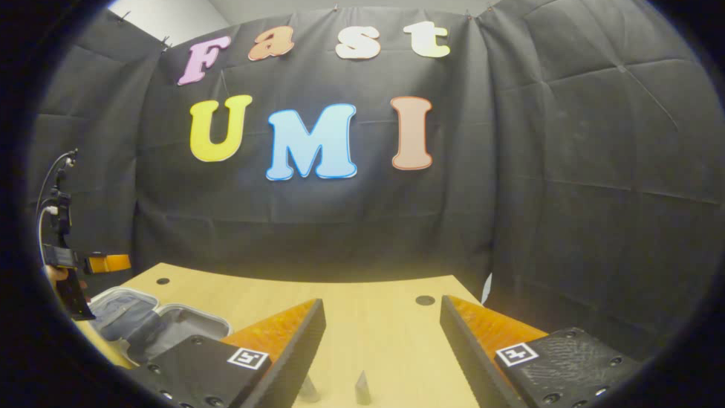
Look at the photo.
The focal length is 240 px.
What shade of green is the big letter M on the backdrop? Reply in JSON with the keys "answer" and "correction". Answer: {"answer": null, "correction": "The letter M is light blue, not green."}
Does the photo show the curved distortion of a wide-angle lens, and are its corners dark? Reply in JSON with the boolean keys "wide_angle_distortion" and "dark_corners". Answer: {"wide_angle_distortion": true, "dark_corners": true}
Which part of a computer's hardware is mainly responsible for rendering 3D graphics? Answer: The graphics card (GPU)
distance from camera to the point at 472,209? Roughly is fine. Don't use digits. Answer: eighty centimetres
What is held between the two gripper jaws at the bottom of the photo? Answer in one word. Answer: Nothing
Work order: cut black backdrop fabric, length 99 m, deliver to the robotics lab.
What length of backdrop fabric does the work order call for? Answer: The work order calls for 99 m of backdrop fabric.
